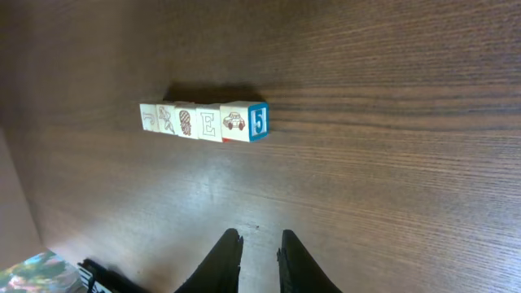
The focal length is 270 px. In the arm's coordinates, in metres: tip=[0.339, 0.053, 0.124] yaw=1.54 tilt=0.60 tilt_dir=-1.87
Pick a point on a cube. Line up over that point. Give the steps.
Cube: pixel (245, 117)
Spot straight below the gripper: (355, 152)
Offset right in the image ~ -0.082 m
Offset up in the image ~ 0.022 m
Image right, in the arm's axes = (cos(yaw), sin(yaw)) = (cos(1.54), sin(1.54)) = (0.031, 1.000)
Image up, in the arm's axes = (-sin(yaw), cos(yaw)) = (-1.000, 0.031)
Move = offset right * image right + offset up * image up = -0.082 * (0.031, 1.000) + 0.022 * (-1.000, 0.031) = (-0.025, -0.081) m
New position = tip + move = (0.339, 0.053) + (-0.025, -0.081) = (0.314, -0.028) m
Distance to move = sqrt((-0.025)**2 + (-0.081)**2) = 0.085 m
Lined up already (within 0.02 m)? 0.085 >= 0.02, so no
